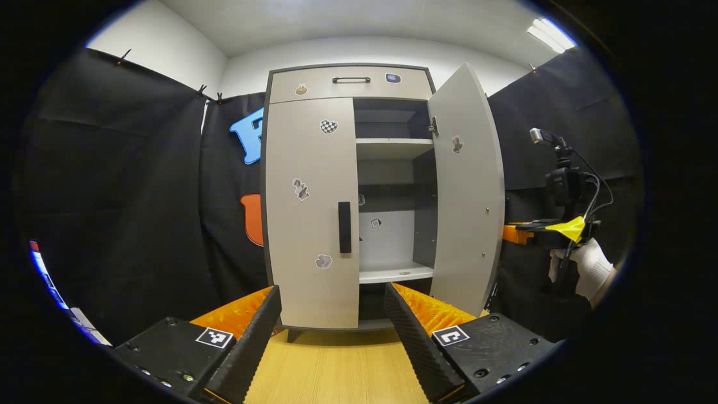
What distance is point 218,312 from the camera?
86 millimetres

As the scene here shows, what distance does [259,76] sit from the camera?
1264 millimetres

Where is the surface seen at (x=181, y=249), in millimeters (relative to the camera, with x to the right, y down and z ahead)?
(-895, 284, 736)

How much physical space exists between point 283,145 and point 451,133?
464 mm

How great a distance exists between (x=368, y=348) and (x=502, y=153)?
4.298ft

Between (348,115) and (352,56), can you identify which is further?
(352,56)

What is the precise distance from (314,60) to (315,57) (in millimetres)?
49

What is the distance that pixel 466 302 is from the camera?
1.315ft

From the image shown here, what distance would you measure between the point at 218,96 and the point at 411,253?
5.104 ft

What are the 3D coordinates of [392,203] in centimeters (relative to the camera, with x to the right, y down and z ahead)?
(14.5, 1.0, 88.7)

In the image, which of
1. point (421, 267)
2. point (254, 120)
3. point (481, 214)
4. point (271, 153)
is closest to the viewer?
point (481, 214)

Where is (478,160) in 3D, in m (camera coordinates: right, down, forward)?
(0.261, -0.100, 0.385)

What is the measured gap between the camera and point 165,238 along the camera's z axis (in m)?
0.645

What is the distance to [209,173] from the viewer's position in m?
0.964

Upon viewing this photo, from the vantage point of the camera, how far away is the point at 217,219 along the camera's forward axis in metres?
0.988

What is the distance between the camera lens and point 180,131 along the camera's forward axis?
71.9 cm

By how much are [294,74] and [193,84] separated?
1.258 meters

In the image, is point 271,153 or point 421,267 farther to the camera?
point 421,267

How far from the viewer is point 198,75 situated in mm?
959

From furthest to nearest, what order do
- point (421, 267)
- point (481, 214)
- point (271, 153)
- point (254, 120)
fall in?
1. point (254, 120)
2. point (421, 267)
3. point (271, 153)
4. point (481, 214)

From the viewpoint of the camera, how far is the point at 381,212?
0.883m

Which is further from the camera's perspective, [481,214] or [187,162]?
[187,162]

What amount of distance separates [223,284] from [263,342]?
1.313 metres
